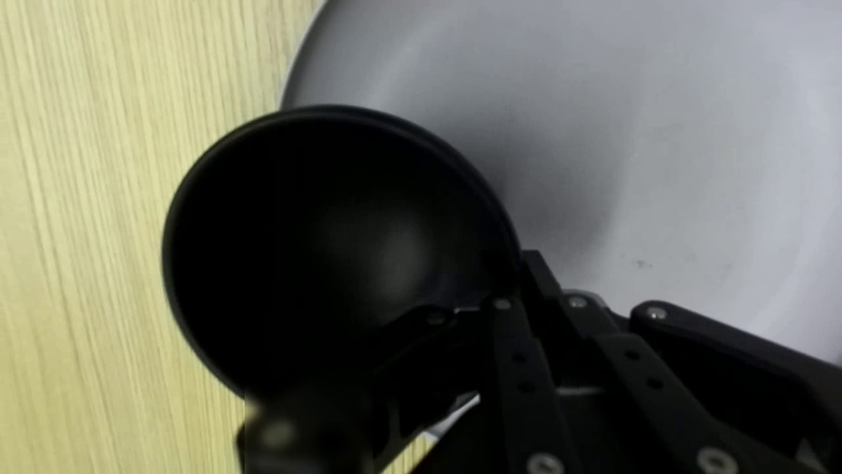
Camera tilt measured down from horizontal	70°
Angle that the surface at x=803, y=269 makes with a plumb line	82°
